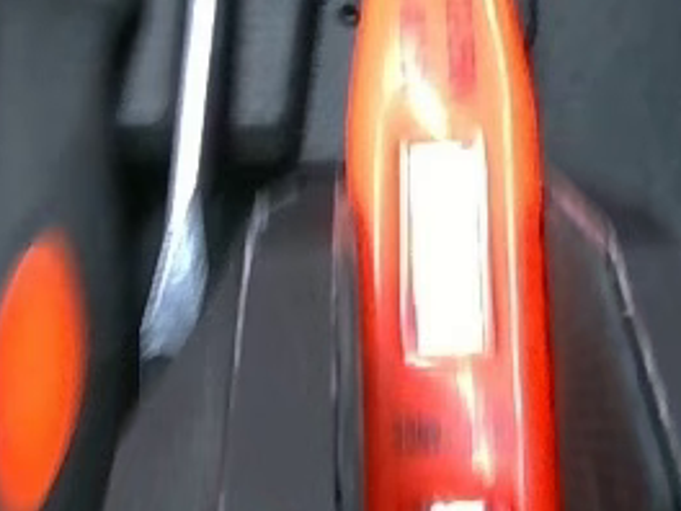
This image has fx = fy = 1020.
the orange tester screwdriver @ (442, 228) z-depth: 8.7 centimetres
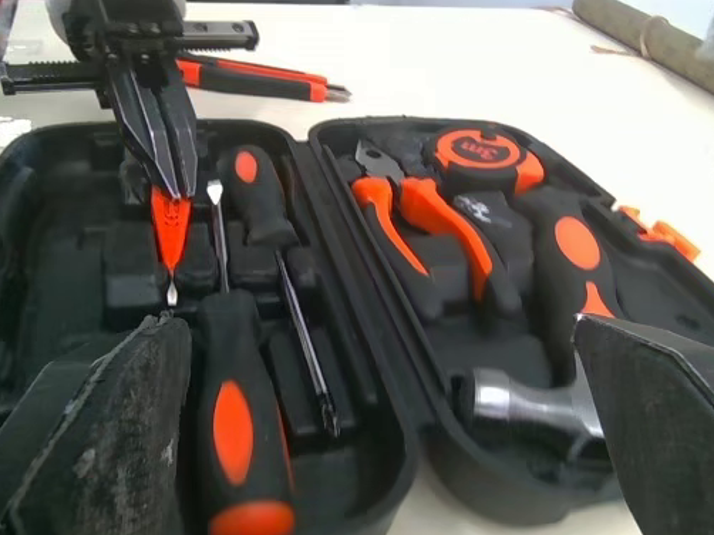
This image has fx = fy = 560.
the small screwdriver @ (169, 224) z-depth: 23.8 centimetres
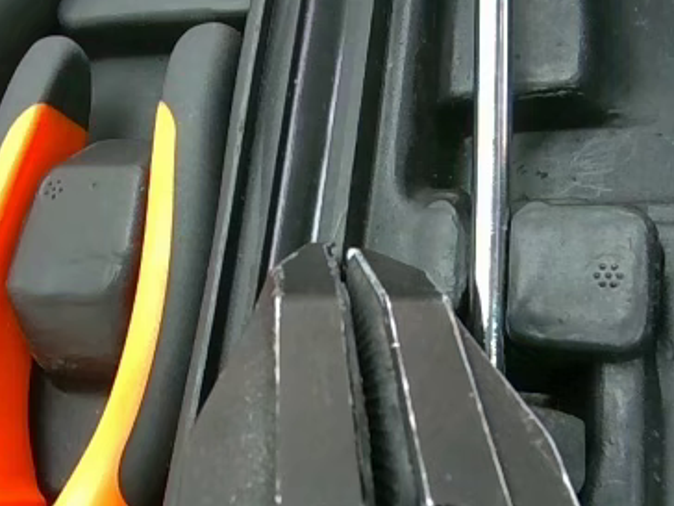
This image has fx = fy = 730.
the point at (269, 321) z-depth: 7.5 centimetres
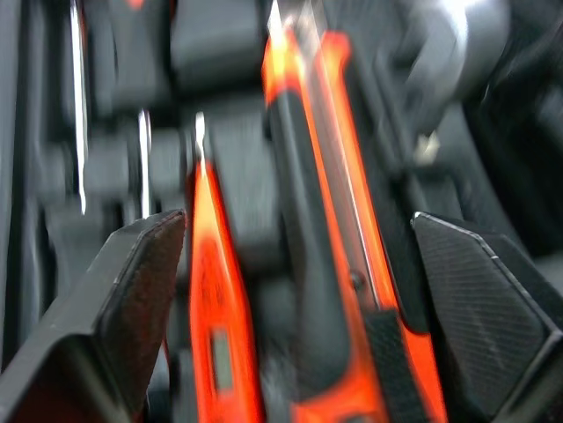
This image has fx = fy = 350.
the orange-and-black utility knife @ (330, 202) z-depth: 11.3 centimetres
